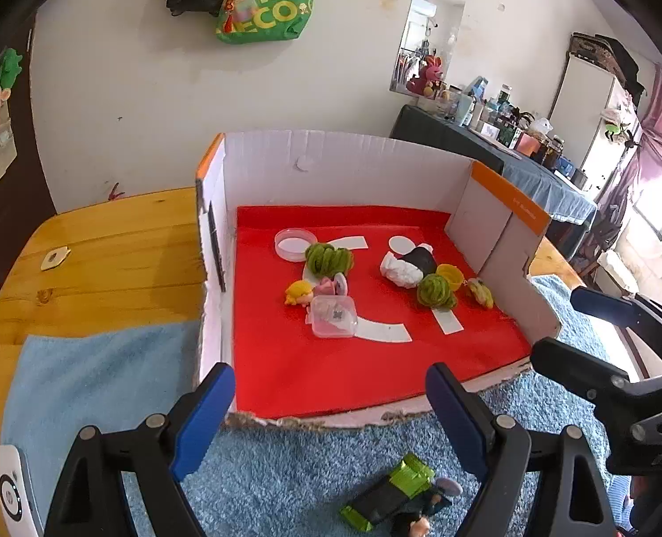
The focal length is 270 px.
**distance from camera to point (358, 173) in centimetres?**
About 27.0 cm

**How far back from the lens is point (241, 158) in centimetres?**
About 22.8 cm

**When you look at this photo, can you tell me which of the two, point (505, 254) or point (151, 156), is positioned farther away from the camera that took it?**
Point (151, 156)

